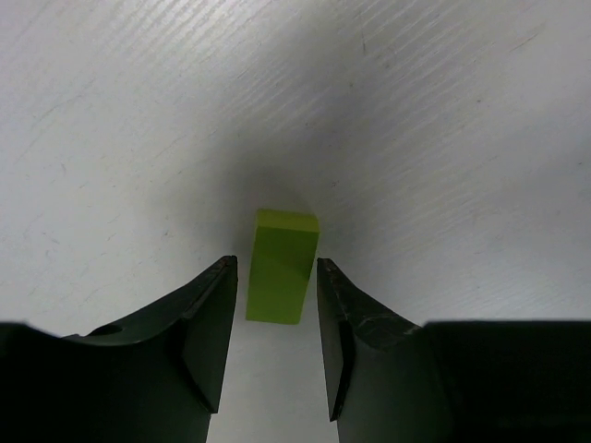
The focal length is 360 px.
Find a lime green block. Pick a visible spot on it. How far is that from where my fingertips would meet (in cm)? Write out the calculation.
Where the fingertips would meet: pixel (275, 265), depth ≈ 14.9 cm
Lime green block: pixel (286, 240), depth ≈ 13.7 cm
Forward = object depth − fingertip depth = 13.7 − 14.9 = -1.2 cm
Right of the fingertips ≈ 0.5 cm
Down from the fingertips ≈ -1.1 cm
Distance = √(forward² + right² + down²) = √((-1.2)² + 0.5² + (-1.1)²) = 1.7 cm
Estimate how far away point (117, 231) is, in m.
0.149
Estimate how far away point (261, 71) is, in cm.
11.8
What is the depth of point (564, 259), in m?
0.156
